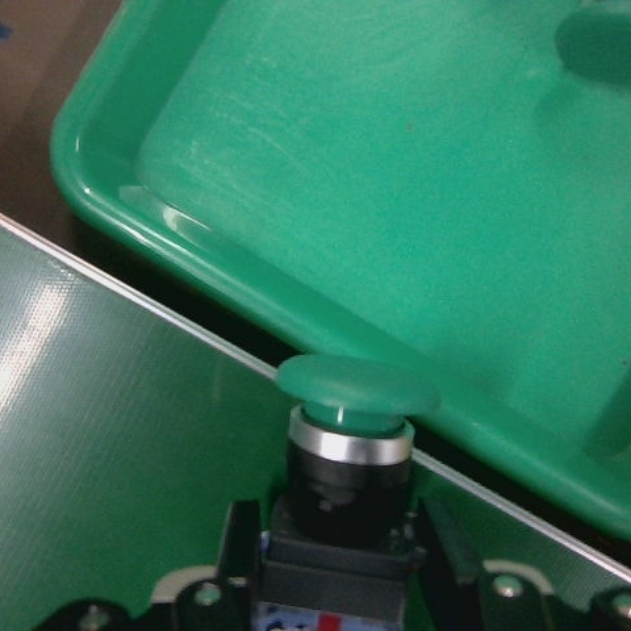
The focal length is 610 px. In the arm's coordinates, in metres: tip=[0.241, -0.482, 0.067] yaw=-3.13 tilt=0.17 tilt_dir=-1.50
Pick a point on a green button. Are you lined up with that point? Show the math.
Green button: pixel (359, 397)
Going straight down, the gripper lands at: (338, 535)
Error right in the image ≈ 0.003 m
Error up in the image ≈ 0.038 m
Image right, in the arm's axes = (cos(yaw), sin(yaw)) = (cos(-3.13), sin(-3.13)) = (-1.000, -0.012)
Image up, in the arm's axes = (-sin(yaw), cos(yaw)) = (0.012, -1.000)
Move = error right × image right + error up × image up = 0.003 × (-1.000, -0.012) + 0.038 × (0.012, -1.000) = (-0.003, -0.038) m
New position = tip + move = (0.241, -0.482) + (-0.003, -0.038) = (0.238, -0.520) m
Length of the move = √((-0.003)² + (-0.038)²) = 0.038 m
Lined up (within 0.02 m)? 0.038 ≥ 0.02, so no
